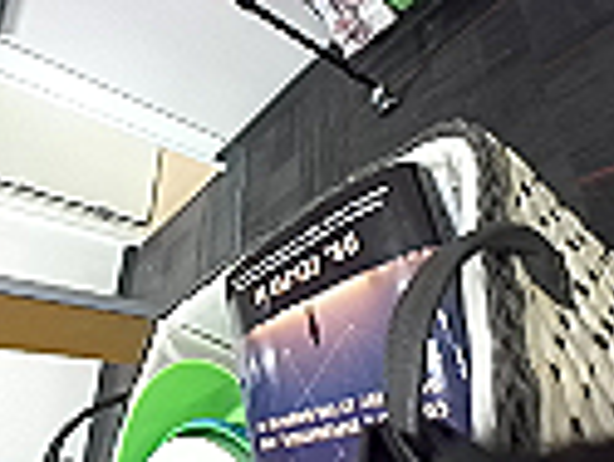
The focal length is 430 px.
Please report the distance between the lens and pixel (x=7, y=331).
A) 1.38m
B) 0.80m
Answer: A)
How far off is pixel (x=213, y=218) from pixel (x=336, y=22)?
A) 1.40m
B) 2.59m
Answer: A)
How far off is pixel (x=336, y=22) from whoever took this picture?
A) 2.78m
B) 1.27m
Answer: B)
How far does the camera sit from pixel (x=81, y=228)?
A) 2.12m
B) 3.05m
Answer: B)
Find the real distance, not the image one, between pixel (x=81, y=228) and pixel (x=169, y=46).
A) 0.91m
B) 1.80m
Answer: B)
